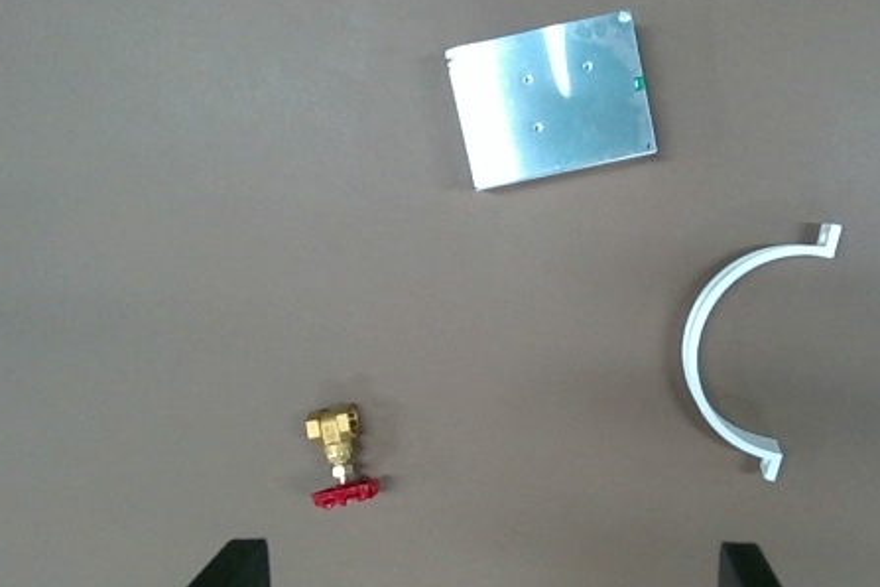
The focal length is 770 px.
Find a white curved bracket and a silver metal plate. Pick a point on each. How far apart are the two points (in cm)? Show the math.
White curved bracket: at (760, 446), depth ≈ 58.0 cm
Silver metal plate: at (550, 99), depth ≈ 53.0 cm
Gap in the image plane ≈ 29.8 cm
Depth gap = 58.0 - 53.0 = 5.0 cm
Straight-line distance = √(gap in the image plane² + depth gap²) = √(29.8² + 5.0²) = 30.2 cm
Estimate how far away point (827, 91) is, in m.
0.561
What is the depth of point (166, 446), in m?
0.612
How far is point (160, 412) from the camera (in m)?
0.608
